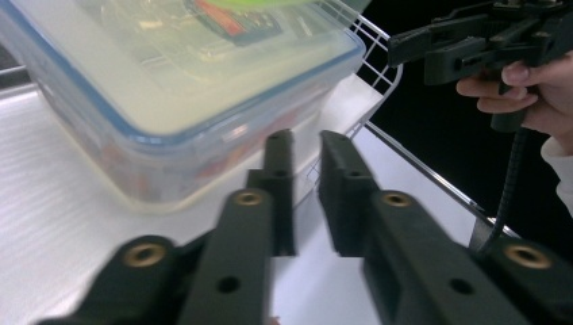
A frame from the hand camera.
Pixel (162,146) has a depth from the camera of 11.0 centimeters.
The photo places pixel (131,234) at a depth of 15.0 centimeters.
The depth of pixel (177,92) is 12.6 centimeters.
